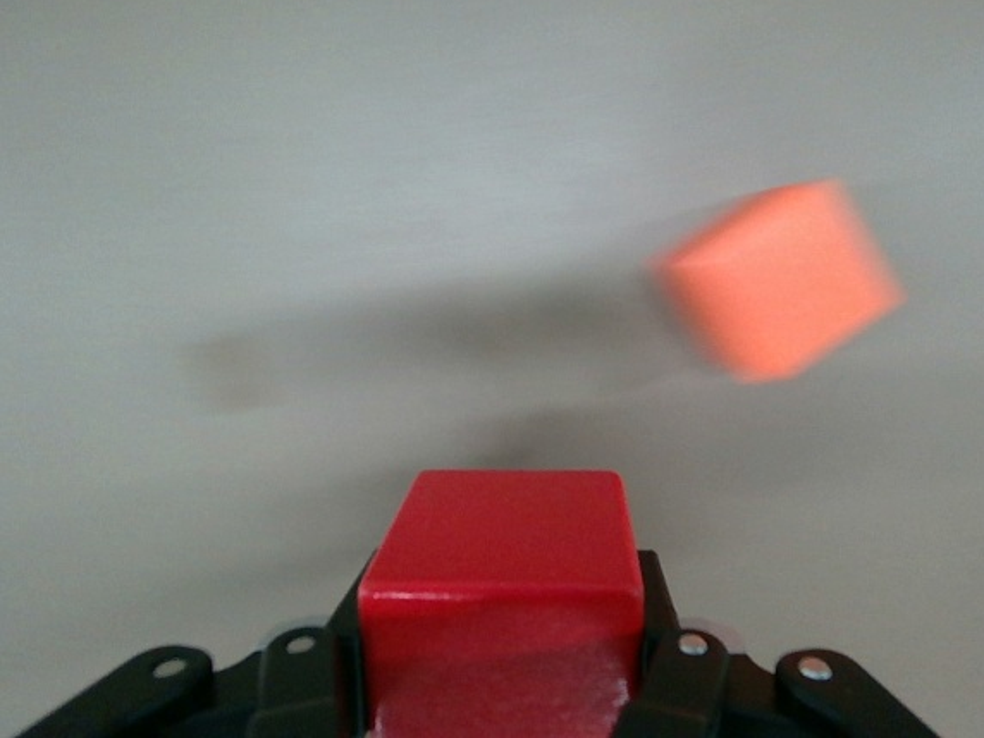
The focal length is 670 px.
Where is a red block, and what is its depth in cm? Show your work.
Pixel: (503, 584)
Edge pixels: (360, 604), (642, 604)
Apparent size = 642 - 360 = 282 px
Physical size ≈ 5.0 cm
Distance from the camera = focal length × physical size / apparent size = 670 × 5.0 / 282 = 11.9 cm
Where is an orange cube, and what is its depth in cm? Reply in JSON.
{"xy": [785, 277], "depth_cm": 21.6}
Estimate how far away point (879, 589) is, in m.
0.288
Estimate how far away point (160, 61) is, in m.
0.236
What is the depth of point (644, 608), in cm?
12.7
